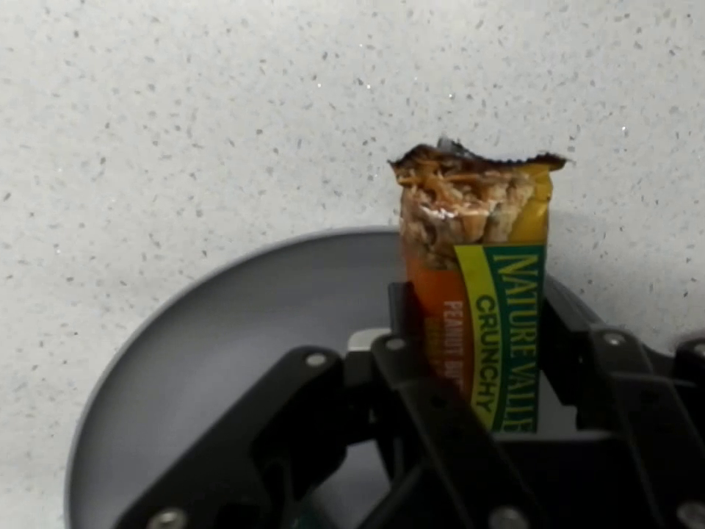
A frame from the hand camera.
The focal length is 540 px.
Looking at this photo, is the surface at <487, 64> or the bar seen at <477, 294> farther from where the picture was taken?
the surface at <487, 64>
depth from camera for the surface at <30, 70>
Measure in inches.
8.1 inches
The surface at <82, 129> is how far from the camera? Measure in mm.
211 millimetres
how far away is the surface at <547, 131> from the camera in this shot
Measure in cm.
22.0 centimetres
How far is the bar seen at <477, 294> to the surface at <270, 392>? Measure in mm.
73 millimetres
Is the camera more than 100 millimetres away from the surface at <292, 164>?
yes
